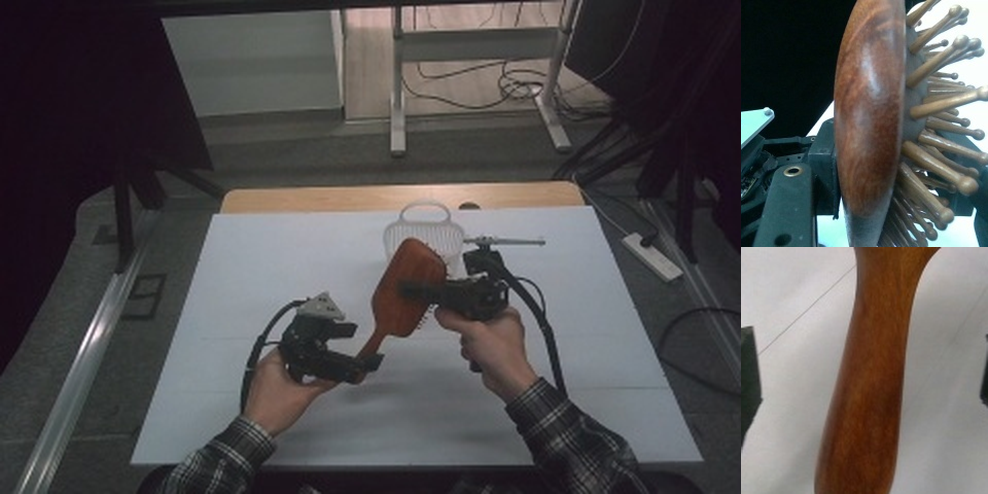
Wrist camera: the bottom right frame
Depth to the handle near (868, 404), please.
0.103 meters

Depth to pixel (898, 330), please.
0.104 meters

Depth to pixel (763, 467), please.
0.169 meters

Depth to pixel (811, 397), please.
0.195 meters

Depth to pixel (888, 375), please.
0.103 meters

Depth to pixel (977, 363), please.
0.242 meters

